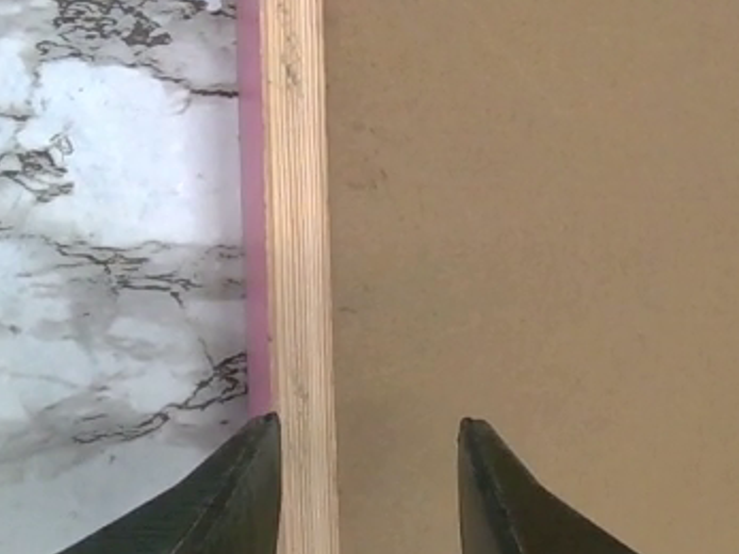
The surface at (218, 152) is how far from the surface at (397, 256)? About 0.050 m apart.
What is the depth value of the surface at (173, 5)? That's 0.202 m.
Does the surface at (397, 256) appear closer to the camera than the surface at (678, 290) in this picture? (yes/no) yes
Camera-to-surface at (218, 152) range? About 0.205 m from the camera.
Can you measure the surface at (184, 361) to the surface at (409, 465)? It's about 0.062 m.
depth from camera for the surface at (148, 356) Looks like 0.196 m.
